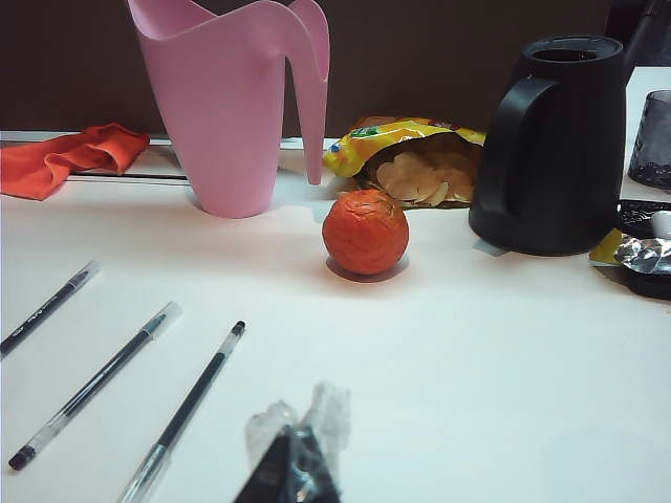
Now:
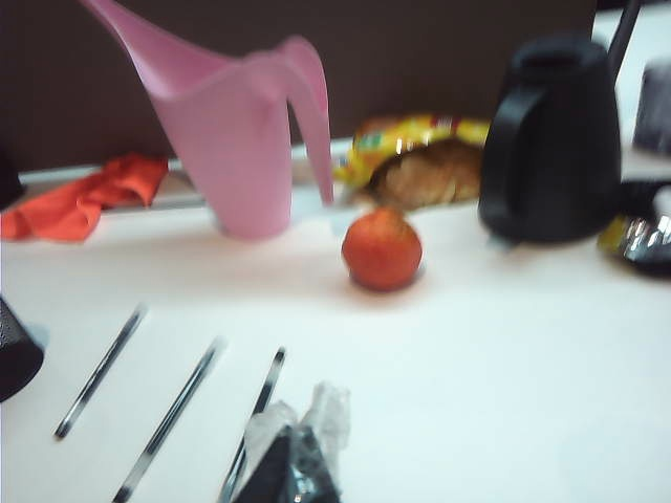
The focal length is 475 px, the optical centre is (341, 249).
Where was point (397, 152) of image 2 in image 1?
[393, 143]
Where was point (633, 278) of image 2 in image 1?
[626, 294]
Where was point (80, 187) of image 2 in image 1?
[51, 145]
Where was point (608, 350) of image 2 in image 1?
[601, 358]
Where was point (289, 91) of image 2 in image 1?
[290, 49]
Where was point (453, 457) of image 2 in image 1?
[422, 451]
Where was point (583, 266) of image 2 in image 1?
[575, 276]
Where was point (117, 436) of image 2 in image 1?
[36, 392]
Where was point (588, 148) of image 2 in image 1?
[593, 151]
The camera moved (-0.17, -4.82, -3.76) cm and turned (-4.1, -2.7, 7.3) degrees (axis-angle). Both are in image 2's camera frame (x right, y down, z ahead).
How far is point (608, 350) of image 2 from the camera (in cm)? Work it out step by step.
Same point in image 1: (601, 358)
Lens distortion: small
With the camera's turn undone = (601, 358) rotated by (4.1, 2.7, -7.3) degrees = (638, 290)
Disparity in y = 290 − 350 = -60 px
Pixels from centre = 290 − 249 = 41 px
Depth = (focal length × move down − pixels from centre × move ahead) ÷ disparity = (475 × (-4.82) − 41 × (-3.76)) ÷ (-60) = (-2289.5 − (-154.16)) ÷ (-60) = -2135.34 ÷ (-60) = 35.6 cm
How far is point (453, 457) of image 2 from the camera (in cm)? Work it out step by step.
Same point in image 1: (422, 451)
Lens distortion: small
With the camera's turn undone = (422, 451) rotated by (4.1, 2.7, -7.3) degrees = (465, 401)
Disparity in y = 401 − 457 = -56 px
Pixels from centre = 401 − 249 = 152 px
Depth = (focal length × move down − pixels from centre × move ahead) ÷ disparity = (475 × (-4.82) − 152 × (-3.76)) ÷ (-56) = (-2289.5 − (-571.52)) ÷ (-56) = -1717.98 ÷ (-56) = 30.7 cm
